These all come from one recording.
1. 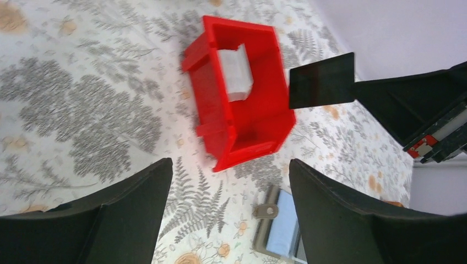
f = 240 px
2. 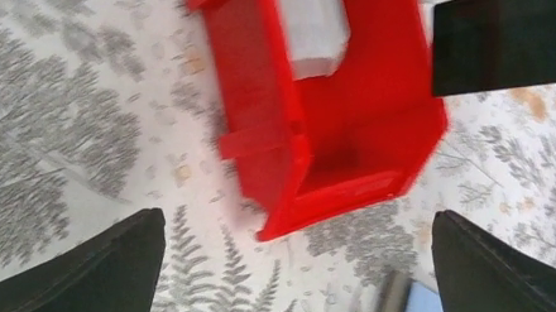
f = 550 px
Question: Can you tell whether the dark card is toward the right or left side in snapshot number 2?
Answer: Right.

